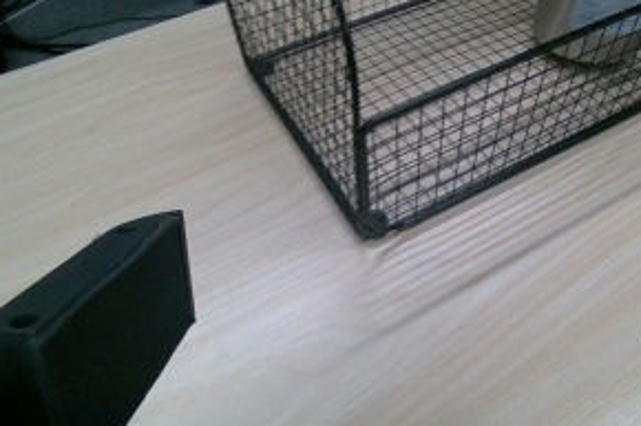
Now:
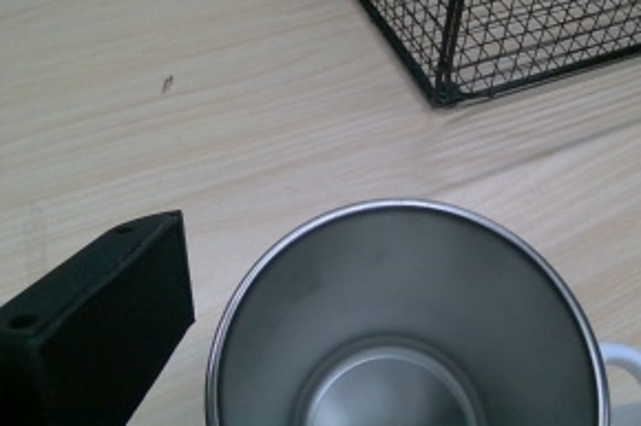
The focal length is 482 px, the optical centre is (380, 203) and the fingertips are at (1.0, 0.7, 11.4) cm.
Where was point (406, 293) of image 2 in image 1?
out of view
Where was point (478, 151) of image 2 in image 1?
[410, 285]
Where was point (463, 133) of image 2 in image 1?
[394, 266]
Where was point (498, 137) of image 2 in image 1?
[429, 267]
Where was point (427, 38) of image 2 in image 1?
[351, 161]
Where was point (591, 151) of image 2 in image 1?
[522, 270]
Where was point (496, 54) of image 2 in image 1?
[414, 176]
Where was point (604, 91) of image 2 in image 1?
[530, 198]
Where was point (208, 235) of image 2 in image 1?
[143, 423]
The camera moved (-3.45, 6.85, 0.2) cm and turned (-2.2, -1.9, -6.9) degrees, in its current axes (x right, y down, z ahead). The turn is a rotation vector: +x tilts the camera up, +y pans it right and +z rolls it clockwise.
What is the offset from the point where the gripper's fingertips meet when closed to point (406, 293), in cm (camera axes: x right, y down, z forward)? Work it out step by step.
Same point in image 1: out of view, so can't triangulate
Depth by eye ≈ 13.1 cm
Right of the camera = (x - centre x) × depth / focal length = (406 - 380) × 13.1 / 482 = 0.7 cm
Down from the camera = (y - centre y) × depth / focal length = (293 - 203) × 13.1 / 482 = 2.4 cm
From the fingertips = (right, down, depth) - fingertips = (0.7, 2.4, 13.1) - (1.0, 0.7, 11.4) = (-0.3, 1.7, 1.7) cm
Is that point where the fingertips would close? no
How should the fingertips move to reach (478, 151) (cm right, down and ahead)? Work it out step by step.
Same point in image 1: (410, 285)
Lens distortion: small
With the camera's turn undone = (410, 285) rotated by (2.2, 1.9, 6.9) degrees = (417, 270)
Shift in y = 270 - 151 = 119 px
Pixels from centre = 270 - 203 = 67 px
Depth = (focal length × move down - pixels from centre × move ahead) / shift = (482 × 6.85 - 67 × 0.2) / 119 = (3301.7 - 13.4) / 119 = 3288.3 / 119 = 27.6 cm
Right of the camera = (x - centre x) × depth / focal length = (478 - 380) × 27.6 / 482 = 5.6 cm
Down from the camera = (y - centre y) × depth / focal length = (151 - 203) × 27.6 / 482 = -3.0 cm
From the fingertips = (right, down, depth) - fingertips = (5.6, -3.0, 27.6) - (1.0, 0.7, 11.4) = (4.6, -3.7, 16.2) cm
Is that point where the fingertips would close? no
